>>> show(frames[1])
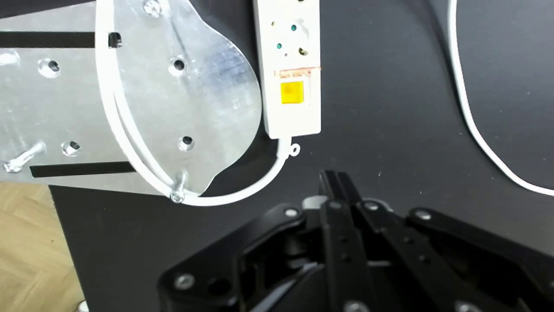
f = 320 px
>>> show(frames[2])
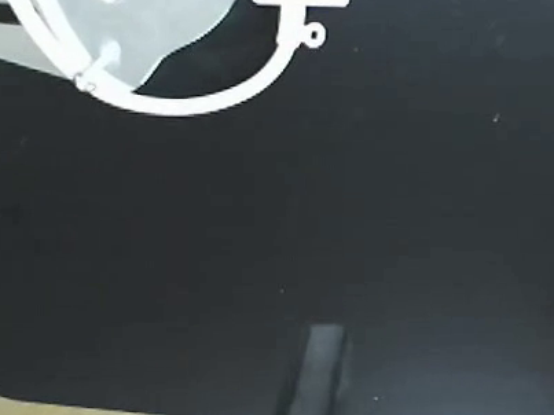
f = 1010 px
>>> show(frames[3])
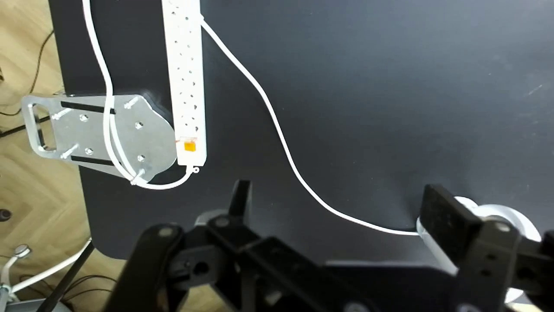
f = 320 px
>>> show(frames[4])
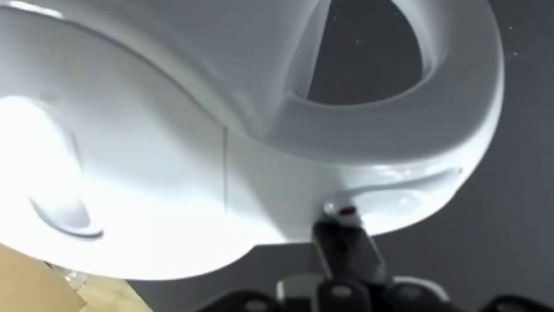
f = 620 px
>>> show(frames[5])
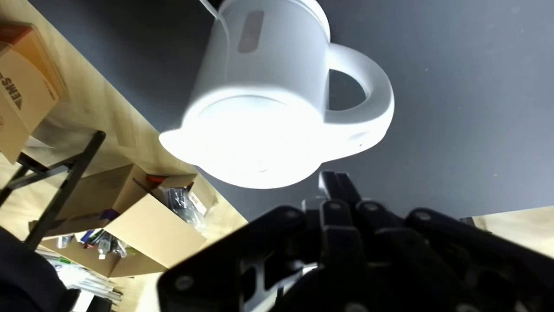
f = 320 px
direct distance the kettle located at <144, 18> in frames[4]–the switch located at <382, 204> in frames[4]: 7.3cm.
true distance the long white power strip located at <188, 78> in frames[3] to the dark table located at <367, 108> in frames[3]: 33.1cm.
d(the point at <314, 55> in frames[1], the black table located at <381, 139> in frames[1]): 13.5cm.
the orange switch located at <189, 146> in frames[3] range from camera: 59.5cm.
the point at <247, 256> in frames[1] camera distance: 9.7cm.
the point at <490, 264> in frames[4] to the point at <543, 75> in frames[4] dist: 18.3cm.
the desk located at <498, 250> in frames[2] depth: 62.0cm.
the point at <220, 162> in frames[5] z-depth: 27.8cm.
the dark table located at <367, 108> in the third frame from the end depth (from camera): 59.6cm.
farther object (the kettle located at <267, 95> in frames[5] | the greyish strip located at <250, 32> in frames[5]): The greyish strip.
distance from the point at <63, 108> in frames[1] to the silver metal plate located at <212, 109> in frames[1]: 12.3cm.
